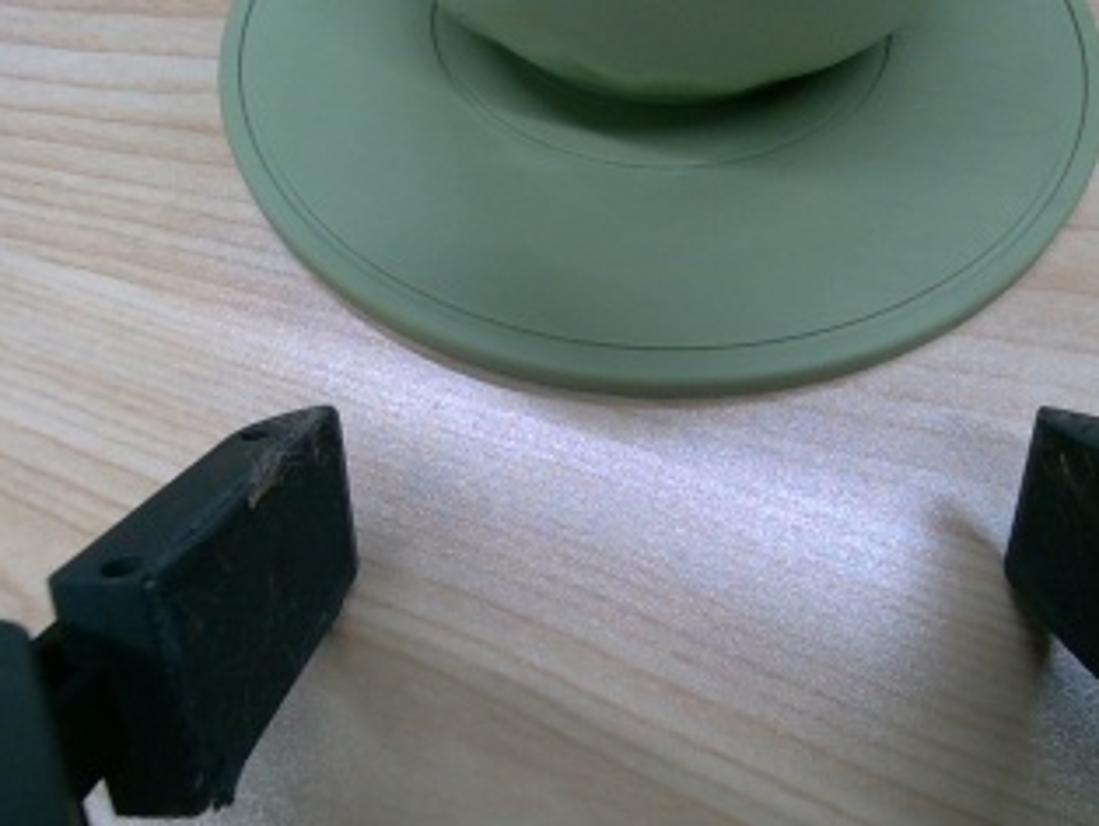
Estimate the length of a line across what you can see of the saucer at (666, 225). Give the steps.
Actual size ~ 13.3 cm
Opposite edges: (257, 197), (1079, 197)
Size in the image = 1079 - 257 = 822 px
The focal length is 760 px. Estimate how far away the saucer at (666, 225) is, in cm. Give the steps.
Depth = focal length * actual size / size in the image = 760 * 13.3 / 822 = 12.3 cm
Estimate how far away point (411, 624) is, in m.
0.096
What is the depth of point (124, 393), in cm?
11.1
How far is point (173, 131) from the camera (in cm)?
13.4
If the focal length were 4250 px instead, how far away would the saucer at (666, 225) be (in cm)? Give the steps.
Depth = focal length * actual size / size in the image = 4250 * 13.3 / 822 = 68.8 cm
